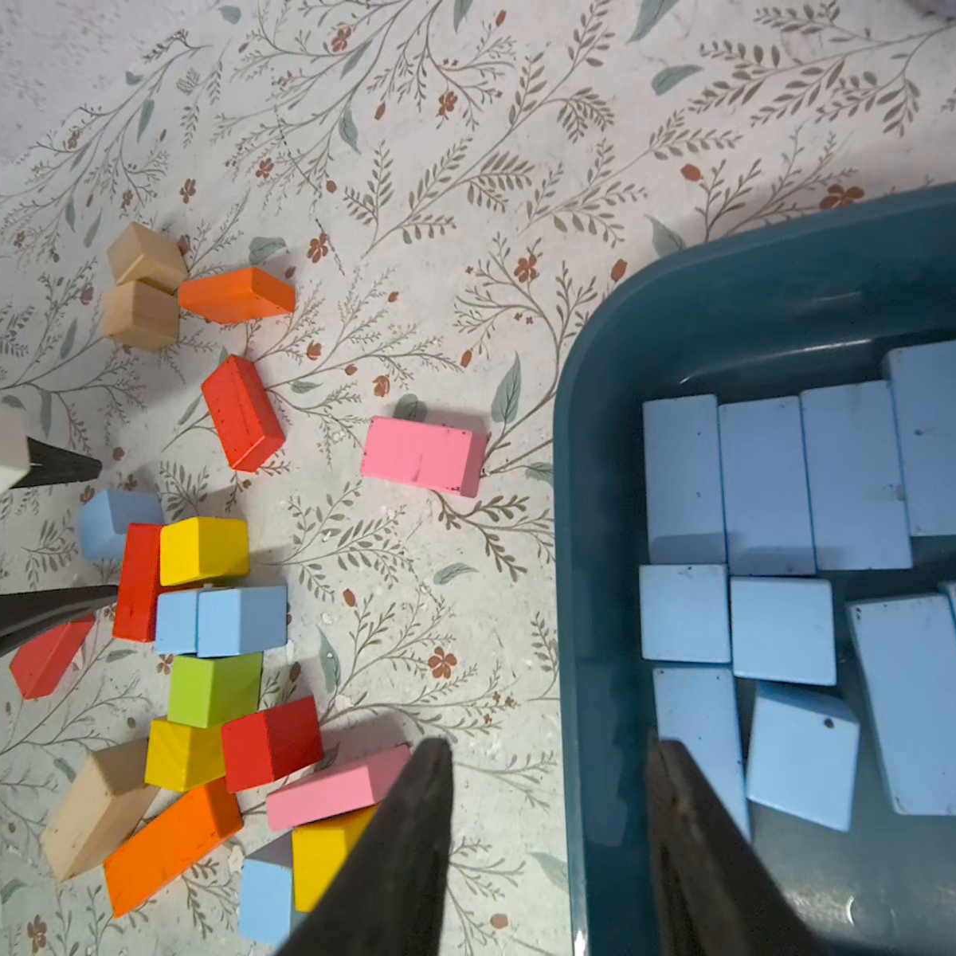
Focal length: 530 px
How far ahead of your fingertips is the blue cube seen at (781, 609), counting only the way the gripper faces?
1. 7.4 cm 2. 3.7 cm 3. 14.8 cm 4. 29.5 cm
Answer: 1
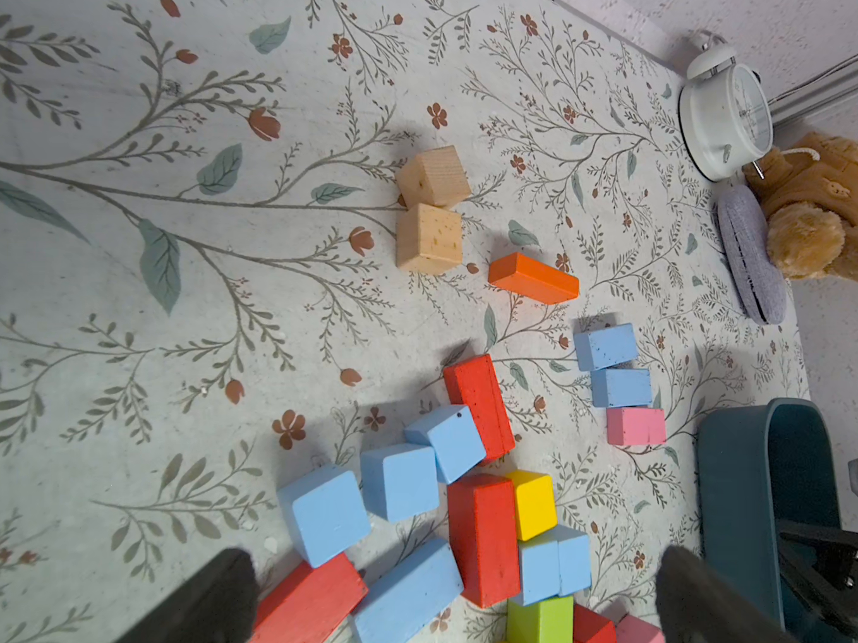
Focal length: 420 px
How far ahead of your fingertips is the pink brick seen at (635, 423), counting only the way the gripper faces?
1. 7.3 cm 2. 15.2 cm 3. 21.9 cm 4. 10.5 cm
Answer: 3
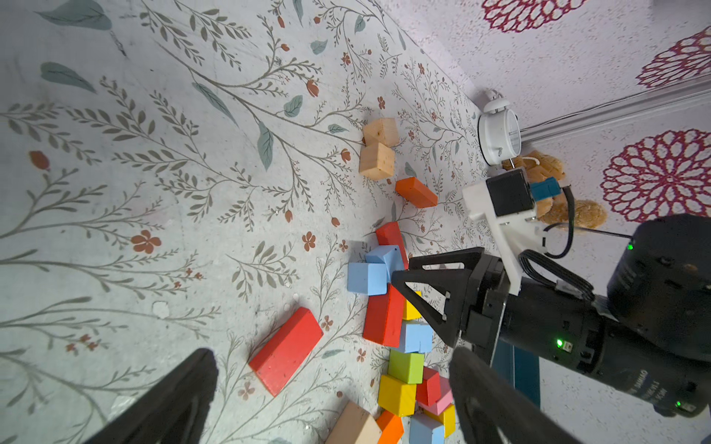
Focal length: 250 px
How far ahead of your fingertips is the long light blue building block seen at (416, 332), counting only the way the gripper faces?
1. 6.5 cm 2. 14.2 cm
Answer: 2
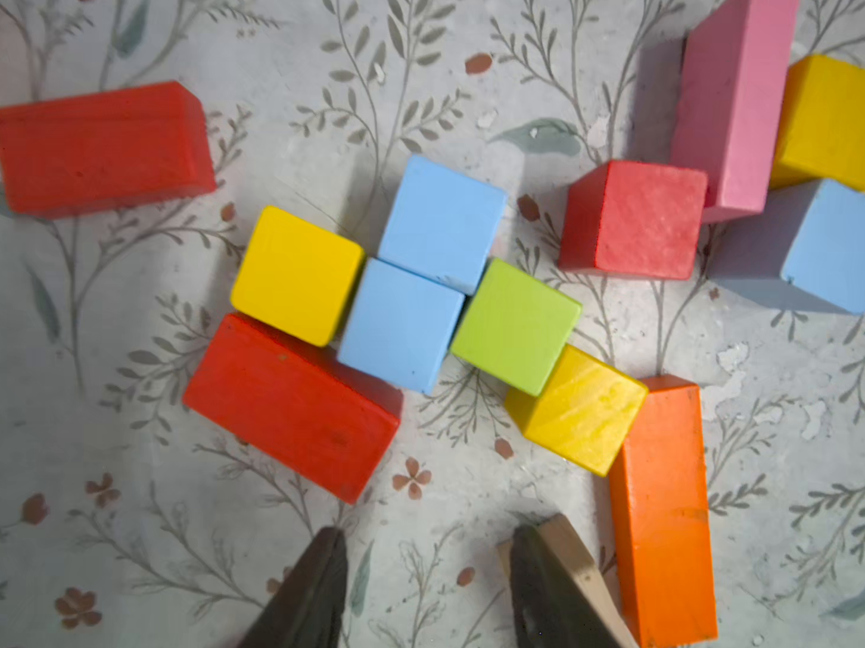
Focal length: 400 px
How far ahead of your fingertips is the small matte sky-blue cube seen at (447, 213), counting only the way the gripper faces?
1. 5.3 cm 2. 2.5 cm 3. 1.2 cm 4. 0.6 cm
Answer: 1
